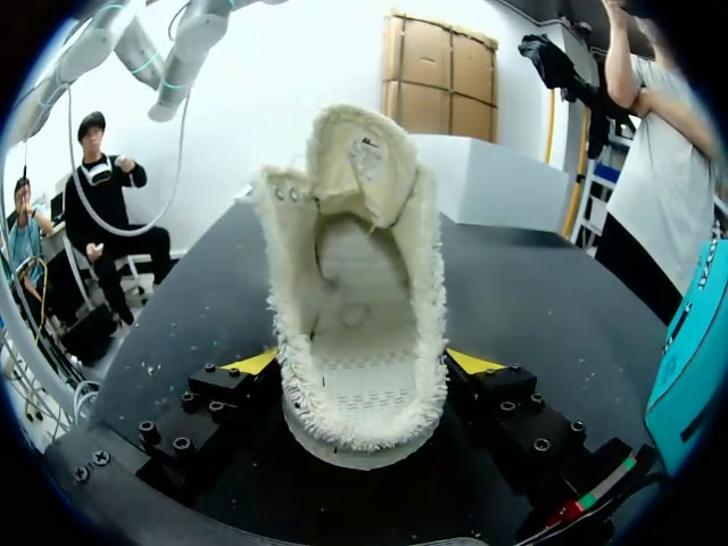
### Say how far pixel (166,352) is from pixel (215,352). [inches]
around 1.6 in

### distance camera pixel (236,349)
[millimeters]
around 129 mm

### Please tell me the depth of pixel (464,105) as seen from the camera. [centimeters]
around 118.2 cm

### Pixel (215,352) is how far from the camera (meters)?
around 0.124 m

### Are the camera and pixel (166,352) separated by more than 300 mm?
no

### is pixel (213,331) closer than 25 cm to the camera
yes

